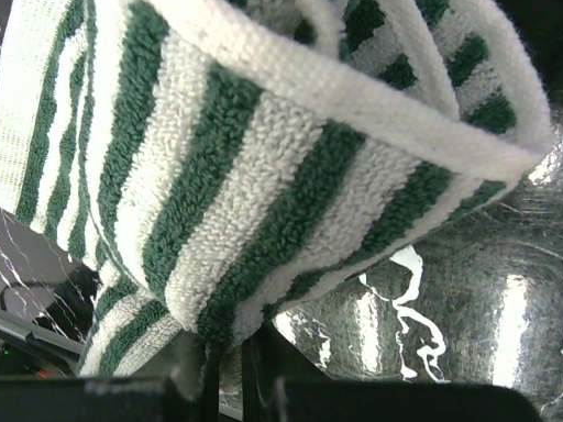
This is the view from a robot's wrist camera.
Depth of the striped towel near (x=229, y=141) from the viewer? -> 2.8 in
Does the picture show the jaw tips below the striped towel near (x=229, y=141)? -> yes
